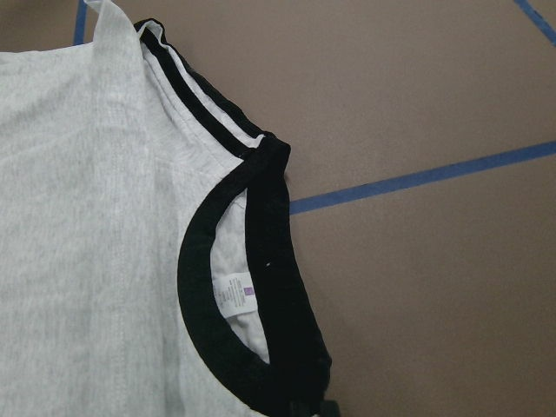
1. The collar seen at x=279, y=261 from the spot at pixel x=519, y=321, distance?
Roughly 13.3 cm
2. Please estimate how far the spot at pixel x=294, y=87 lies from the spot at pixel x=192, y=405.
Roughly 23.8 cm
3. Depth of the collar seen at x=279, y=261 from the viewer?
Roughly 24.0 cm
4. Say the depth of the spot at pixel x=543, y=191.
Roughly 25.3 cm
